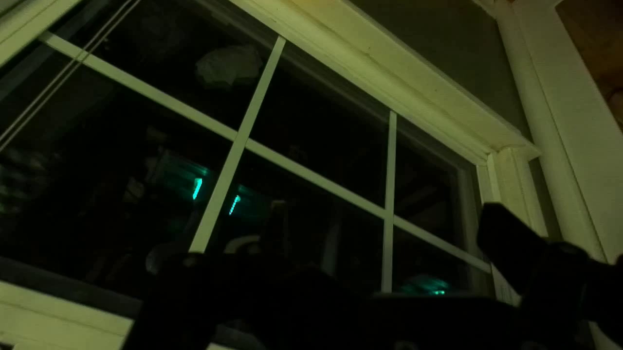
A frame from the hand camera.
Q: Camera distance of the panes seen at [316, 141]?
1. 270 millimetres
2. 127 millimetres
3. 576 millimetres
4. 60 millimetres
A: 3. 576 millimetres
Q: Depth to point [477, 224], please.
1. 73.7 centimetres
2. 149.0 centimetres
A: 1. 73.7 centimetres
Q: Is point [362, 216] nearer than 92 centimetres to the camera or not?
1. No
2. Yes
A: 2. Yes
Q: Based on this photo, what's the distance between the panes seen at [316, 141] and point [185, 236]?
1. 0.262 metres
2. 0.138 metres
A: 1. 0.262 metres
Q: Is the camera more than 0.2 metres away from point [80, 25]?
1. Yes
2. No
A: 1. Yes
